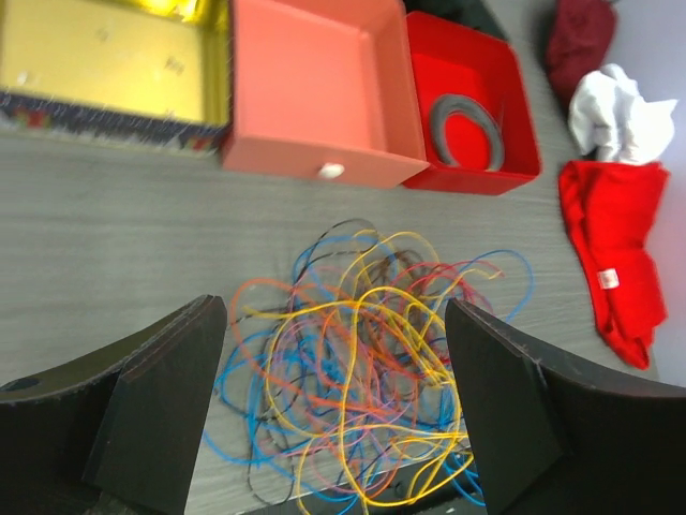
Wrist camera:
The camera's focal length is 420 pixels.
How far does the arm still need to advance before the fingertips are even with the shallow gold metal tin at <144, 58>, in cm?
27.9 cm
Whether the shallow gold metal tin at <144, 58> is to the gripper's right. Reply YES or NO.
NO
